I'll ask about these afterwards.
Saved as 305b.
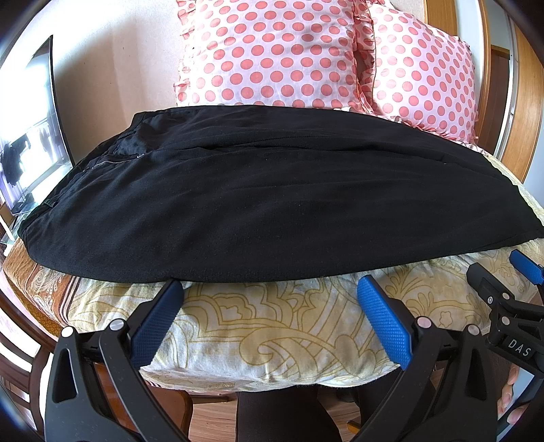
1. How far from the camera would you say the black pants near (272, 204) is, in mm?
About 163 mm
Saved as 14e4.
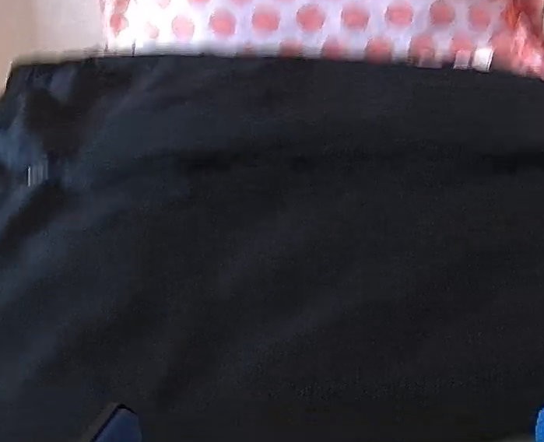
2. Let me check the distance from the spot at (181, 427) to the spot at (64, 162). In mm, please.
About 207 mm
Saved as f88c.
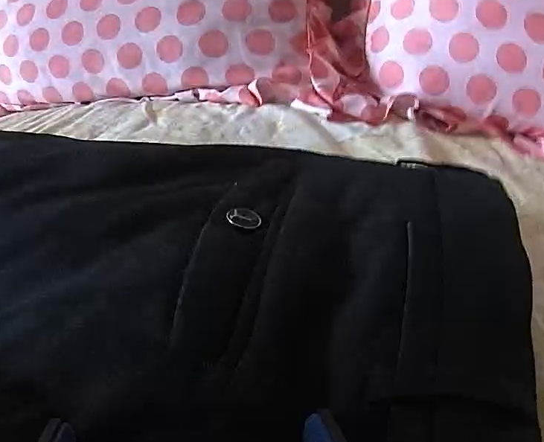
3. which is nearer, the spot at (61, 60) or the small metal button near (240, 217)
The small metal button near (240, 217)
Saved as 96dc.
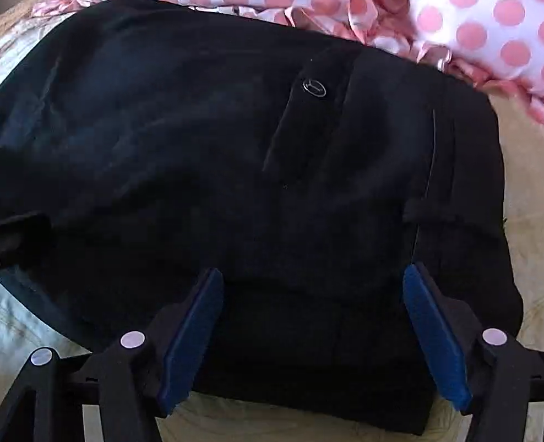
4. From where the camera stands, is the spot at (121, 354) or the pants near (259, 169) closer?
The spot at (121, 354)
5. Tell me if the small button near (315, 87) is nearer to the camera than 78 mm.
No
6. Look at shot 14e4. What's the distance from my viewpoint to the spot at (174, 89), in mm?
About 391 mm
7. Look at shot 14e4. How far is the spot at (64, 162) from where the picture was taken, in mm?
About 288 mm
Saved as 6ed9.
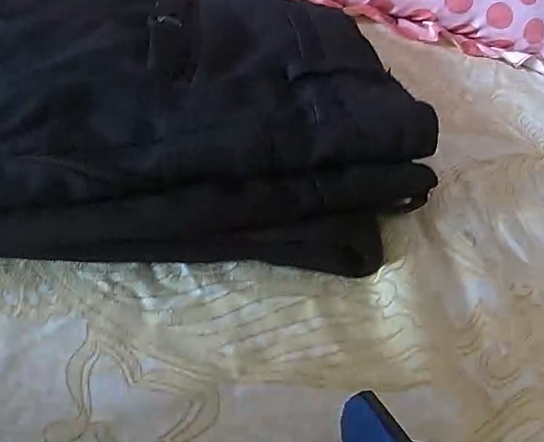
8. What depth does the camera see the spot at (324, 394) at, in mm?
About 132 mm
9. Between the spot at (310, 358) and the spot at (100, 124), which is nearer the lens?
The spot at (310, 358)
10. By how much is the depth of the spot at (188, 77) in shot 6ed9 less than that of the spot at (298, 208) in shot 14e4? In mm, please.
47 mm
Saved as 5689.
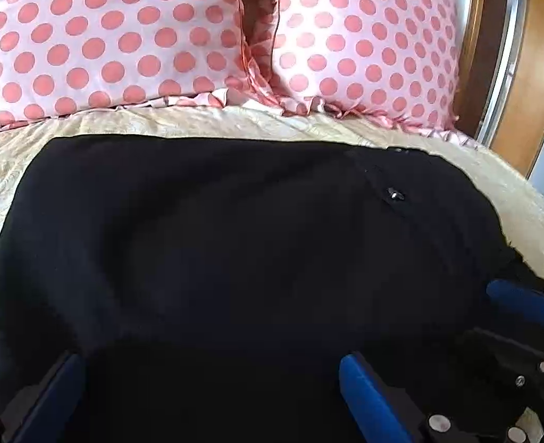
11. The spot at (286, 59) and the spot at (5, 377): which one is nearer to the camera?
The spot at (5, 377)
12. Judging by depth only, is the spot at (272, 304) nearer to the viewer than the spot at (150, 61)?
Yes
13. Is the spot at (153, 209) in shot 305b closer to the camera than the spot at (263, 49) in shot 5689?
Yes
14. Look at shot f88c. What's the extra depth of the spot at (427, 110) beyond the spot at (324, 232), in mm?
About 219 mm
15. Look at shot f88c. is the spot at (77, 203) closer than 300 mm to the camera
Yes
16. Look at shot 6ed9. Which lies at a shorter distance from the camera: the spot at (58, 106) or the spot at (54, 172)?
The spot at (54, 172)
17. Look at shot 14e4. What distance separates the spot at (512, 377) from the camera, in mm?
About 149 mm
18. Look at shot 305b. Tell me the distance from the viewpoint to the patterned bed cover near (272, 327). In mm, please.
About 97 mm
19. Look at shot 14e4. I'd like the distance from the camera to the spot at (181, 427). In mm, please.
About 143 mm
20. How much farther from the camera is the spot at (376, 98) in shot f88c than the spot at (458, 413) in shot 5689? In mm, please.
317 mm
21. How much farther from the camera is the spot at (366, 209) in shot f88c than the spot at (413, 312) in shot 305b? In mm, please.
95 mm
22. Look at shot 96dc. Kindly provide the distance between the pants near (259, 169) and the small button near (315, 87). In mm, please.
About 64 mm
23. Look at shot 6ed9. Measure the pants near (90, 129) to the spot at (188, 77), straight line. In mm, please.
About 52 mm
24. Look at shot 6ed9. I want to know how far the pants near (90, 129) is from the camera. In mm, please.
About 169 mm
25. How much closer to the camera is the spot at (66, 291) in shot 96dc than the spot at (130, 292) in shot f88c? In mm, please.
45 mm
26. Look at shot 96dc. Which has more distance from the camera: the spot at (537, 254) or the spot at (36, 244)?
The spot at (537, 254)
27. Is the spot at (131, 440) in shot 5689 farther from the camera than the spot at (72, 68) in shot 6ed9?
No
